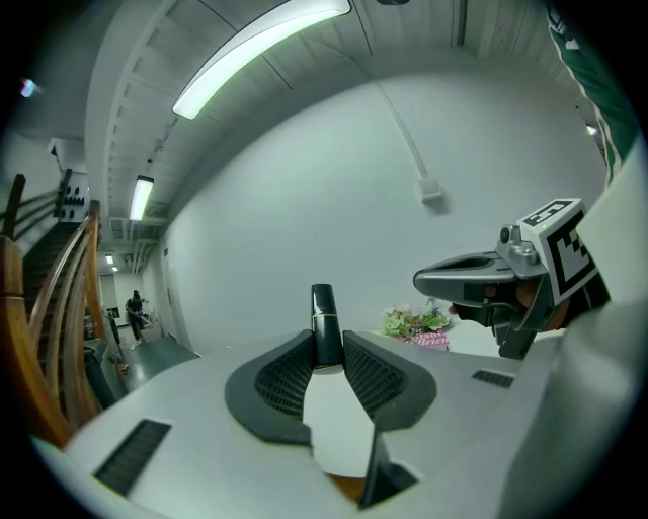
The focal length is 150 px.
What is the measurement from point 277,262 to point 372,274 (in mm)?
554

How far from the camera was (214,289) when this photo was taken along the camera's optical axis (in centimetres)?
125.5

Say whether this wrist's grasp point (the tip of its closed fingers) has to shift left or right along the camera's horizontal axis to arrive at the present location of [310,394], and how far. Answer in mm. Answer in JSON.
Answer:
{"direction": "left", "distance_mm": 47}

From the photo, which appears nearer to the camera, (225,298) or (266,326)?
(266,326)

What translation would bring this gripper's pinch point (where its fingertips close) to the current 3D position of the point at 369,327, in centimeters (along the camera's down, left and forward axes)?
(28.7, -21.2, 58.3)

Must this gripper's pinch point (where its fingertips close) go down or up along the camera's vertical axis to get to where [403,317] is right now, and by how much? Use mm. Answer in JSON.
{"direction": "down", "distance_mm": 188}

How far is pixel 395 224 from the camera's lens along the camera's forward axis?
0.634 metres

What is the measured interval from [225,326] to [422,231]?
1675 mm

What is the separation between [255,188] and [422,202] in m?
1.033

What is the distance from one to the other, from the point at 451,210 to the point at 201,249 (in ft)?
6.533

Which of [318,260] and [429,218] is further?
[318,260]

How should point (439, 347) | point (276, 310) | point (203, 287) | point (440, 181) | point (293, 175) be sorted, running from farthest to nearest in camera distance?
point (203, 287), point (276, 310), point (293, 175), point (440, 181), point (439, 347)

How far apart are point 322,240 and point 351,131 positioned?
2.080 ft

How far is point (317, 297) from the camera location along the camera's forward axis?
122mm

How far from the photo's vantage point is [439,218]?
0.554m

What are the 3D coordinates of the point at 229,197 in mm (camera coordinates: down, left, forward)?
(-517, 796, 1110)

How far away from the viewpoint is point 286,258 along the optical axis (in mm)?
880

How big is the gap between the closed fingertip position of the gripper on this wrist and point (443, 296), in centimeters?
12.1

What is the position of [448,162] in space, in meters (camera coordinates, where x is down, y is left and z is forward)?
(-0.439, -0.565, 0.513)

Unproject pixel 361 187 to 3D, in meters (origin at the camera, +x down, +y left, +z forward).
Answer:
(-0.347, -0.182, 0.686)

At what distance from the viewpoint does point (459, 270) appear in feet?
0.416

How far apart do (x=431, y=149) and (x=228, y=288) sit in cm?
163.4

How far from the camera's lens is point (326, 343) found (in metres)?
0.098

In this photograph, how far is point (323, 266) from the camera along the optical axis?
78.4 cm

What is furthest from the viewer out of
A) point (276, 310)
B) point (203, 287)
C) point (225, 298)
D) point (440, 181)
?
point (203, 287)

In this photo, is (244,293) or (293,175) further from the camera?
(244,293)

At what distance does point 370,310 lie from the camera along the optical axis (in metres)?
0.692
